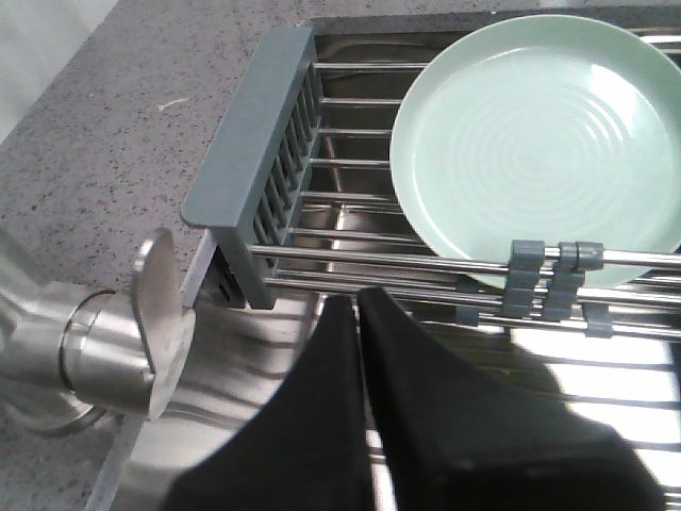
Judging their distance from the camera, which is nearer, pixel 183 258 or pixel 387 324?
pixel 387 324

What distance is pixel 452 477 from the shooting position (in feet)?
0.161

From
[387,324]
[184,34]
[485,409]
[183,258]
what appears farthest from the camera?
[184,34]

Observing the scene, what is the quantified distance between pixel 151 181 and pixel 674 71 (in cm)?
32.5

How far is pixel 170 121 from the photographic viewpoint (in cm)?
38.5

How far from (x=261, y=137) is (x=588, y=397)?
9.80 inches

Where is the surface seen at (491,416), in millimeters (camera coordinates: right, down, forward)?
(18, 21, 60)

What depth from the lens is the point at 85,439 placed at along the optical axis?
222mm

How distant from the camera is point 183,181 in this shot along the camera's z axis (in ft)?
1.114

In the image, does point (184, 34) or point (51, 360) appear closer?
point (51, 360)

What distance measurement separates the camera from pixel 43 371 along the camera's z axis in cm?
19.4

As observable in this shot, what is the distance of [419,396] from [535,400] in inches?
0.55

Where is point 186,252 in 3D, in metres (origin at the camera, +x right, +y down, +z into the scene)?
(-0.080, 0.012, 0.296)

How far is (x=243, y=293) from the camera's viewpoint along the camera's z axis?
1.014 feet

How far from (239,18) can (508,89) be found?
262mm

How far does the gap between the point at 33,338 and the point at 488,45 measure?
310mm

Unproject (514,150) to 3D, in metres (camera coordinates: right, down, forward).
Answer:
(0.121, -0.053, 0.342)

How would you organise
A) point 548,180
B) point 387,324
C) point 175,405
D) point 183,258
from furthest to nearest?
point 548,180 > point 183,258 > point 175,405 > point 387,324

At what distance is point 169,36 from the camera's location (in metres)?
0.469

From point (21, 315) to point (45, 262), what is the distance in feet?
0.417

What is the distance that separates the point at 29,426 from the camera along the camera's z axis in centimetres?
22.6

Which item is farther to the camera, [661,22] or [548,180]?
[661,22]

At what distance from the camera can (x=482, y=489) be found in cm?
4.8
